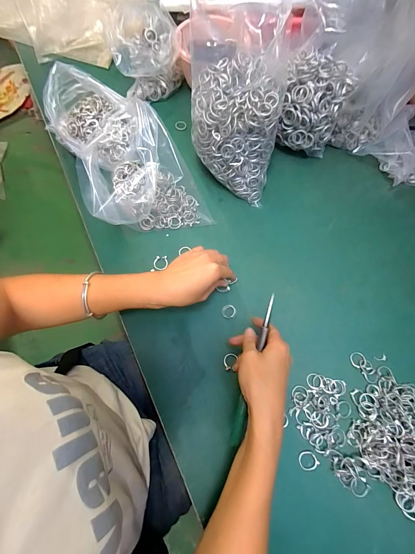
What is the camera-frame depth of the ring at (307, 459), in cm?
34.7
